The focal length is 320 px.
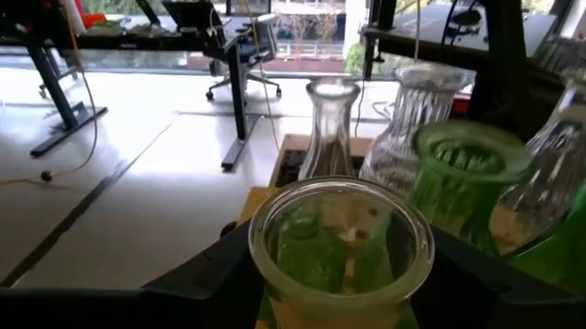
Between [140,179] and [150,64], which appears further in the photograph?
[150,64]

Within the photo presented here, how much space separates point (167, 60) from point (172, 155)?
1.584 metres

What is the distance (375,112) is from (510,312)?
274.1cm

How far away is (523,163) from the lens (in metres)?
0.127

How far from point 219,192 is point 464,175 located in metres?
1.854

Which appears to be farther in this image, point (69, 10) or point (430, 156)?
point (69, 10)

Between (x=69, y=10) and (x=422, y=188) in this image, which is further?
(x=69, y=10)

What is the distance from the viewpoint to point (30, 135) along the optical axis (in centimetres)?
246.7

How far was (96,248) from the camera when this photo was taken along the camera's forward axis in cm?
157.2

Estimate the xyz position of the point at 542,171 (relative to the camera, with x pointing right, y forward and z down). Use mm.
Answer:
(165, 205, 5)

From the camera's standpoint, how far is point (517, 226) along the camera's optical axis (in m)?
0.219

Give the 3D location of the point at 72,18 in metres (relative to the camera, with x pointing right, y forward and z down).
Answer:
(-1.189, 1.749, -0.790)

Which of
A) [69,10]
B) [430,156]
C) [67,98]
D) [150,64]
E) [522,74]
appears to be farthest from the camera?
[150,64]

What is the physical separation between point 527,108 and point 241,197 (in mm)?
1549

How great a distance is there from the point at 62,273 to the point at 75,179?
76.5 centimetres

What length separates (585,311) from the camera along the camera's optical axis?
0.040 metres

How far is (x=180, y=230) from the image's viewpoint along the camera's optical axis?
1657mm

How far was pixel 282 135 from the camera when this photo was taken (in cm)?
241.4

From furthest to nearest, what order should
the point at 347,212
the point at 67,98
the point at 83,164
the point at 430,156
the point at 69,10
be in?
the point at 67,98 → the point at 83,164 → the point at 69,10 → the point at 430,156 → the point at 347,212

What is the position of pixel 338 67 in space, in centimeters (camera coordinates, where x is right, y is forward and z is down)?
(48.2, 334.7, -101.6)

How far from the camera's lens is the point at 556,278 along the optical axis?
163 mm

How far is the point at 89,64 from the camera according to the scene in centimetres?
339.2

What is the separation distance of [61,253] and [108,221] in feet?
0.815
